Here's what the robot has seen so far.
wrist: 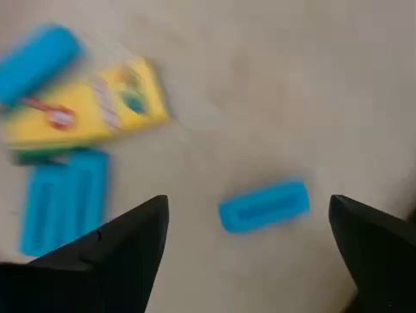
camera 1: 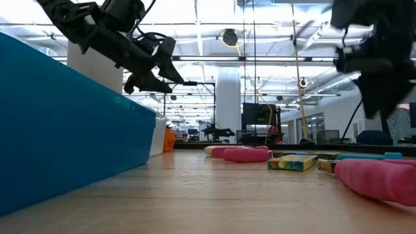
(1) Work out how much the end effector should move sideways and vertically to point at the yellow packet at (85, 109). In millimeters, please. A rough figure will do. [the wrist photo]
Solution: left by 94, then up by 23
